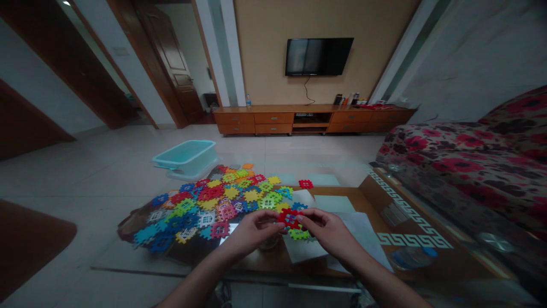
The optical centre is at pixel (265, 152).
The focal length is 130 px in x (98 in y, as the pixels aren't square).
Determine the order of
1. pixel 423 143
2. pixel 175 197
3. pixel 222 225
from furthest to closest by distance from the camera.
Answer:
pixel 423 143, pixel 175 197, pixel 222 225

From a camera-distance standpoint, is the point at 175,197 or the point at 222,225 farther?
the point at 175,197

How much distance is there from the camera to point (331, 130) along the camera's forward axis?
1862 millimetres

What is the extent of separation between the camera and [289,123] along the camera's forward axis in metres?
1.754

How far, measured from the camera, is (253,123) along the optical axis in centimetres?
182.6

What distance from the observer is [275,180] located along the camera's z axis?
576mm

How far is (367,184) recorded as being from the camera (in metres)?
0.867

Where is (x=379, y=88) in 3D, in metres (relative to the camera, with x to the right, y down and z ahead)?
(1.556, -1.173, 1.813)

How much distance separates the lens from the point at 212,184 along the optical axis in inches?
21.52

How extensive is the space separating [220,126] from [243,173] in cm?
157.8

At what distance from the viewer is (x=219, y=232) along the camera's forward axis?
39.3 centimetres

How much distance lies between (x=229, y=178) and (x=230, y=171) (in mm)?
70

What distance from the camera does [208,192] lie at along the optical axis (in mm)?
503

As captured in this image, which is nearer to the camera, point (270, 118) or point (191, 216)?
point (191, 216)

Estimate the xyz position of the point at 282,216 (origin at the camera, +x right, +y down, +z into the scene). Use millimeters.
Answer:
(38, 191, 304)

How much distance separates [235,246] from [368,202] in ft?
3.082

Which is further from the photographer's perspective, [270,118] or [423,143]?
[270,118]

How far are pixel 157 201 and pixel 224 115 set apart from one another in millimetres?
1610

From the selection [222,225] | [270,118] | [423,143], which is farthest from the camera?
[270,118]

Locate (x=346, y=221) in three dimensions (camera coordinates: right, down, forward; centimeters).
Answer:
(43.6, 48.8, 71.5)

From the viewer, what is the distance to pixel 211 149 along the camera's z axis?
2.165 ft

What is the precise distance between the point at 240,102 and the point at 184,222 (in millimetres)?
1983

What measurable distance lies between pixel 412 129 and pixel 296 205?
3.641 ft
